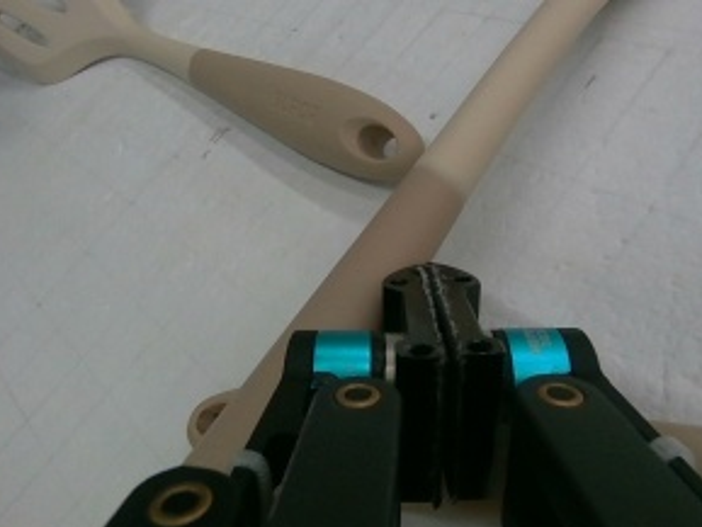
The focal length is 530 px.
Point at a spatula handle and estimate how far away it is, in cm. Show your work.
Position in the image: (316, 115)
Opposite edges: (289, 147), (319, 75)
Size in pixels = sqrt((319 - 289)^2 + (147 - 75)^2) = 78 px
Actual size: about 2.4 cm
Distance = focal length * actual size / size in pixels = 530 * 2.4 / 78 = 16.3 cm
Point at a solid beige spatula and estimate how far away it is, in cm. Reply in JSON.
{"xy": [52, 35], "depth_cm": 26.6}
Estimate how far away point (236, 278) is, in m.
0.158
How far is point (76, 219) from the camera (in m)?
0.205
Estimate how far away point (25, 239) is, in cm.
21.2
